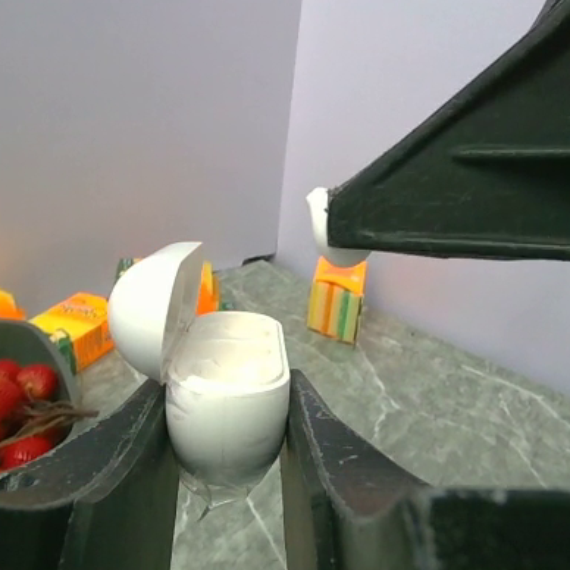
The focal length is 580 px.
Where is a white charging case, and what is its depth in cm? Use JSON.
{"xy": [222, 366], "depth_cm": 11.1}
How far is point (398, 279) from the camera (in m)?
0.864
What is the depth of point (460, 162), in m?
0.138
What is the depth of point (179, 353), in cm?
11.5
